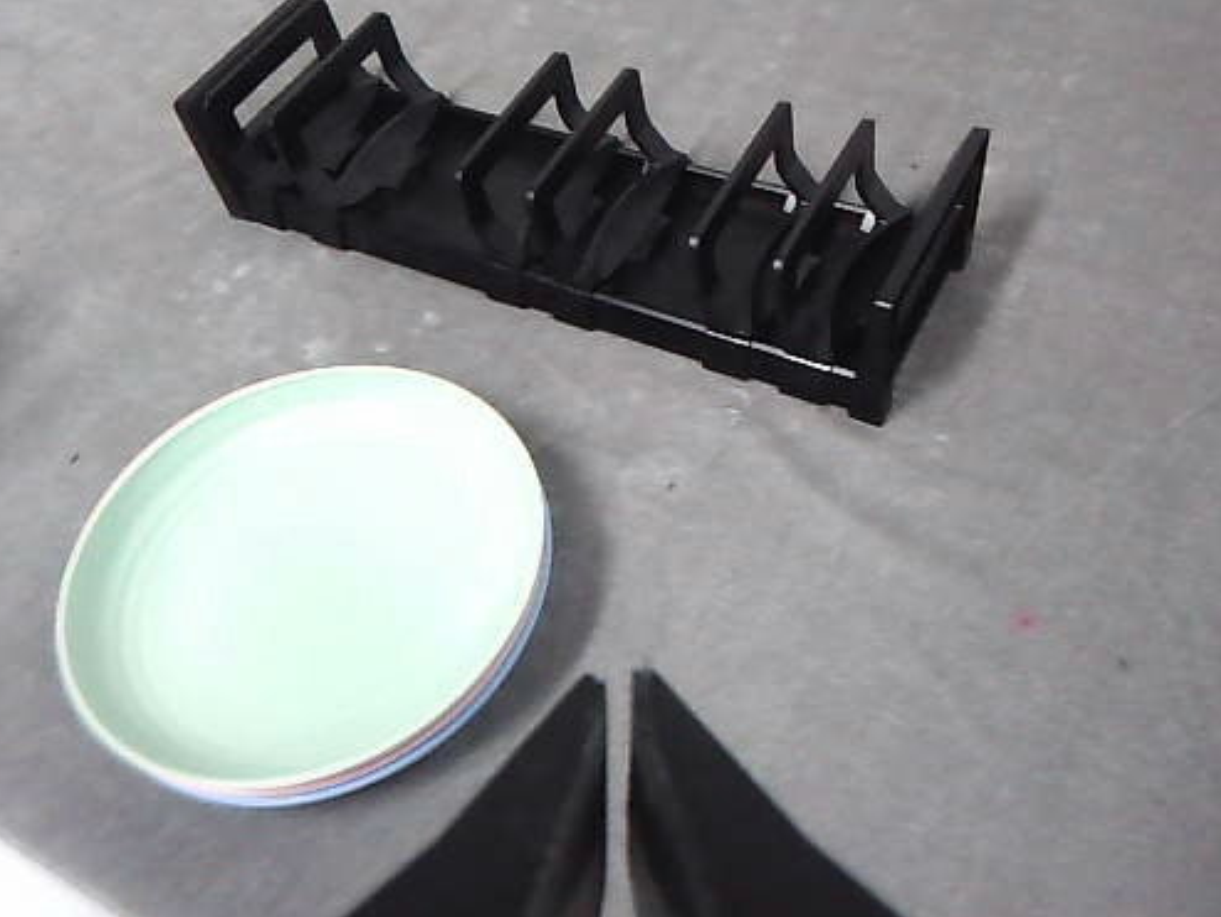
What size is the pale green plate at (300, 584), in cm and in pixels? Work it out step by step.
Real size: about 20.3 cm
Edge pixels: (114, 748), (497, 416)
Size in pixels = sqrt((497 - 114)^2 + (748 - 416)^2) = 507 px
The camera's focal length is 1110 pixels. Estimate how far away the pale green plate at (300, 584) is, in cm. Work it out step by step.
Depth = focal length * real size / size in pixels = 1110 * 20.3 / 507 = 44.4 cm
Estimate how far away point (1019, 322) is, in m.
0.534
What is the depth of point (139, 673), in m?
0.464
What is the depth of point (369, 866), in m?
0.419
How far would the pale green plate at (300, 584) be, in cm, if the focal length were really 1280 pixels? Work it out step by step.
Depth = focal length * real size / size in pixels = 1280 * 20.3 / 507 = 51.3 cm
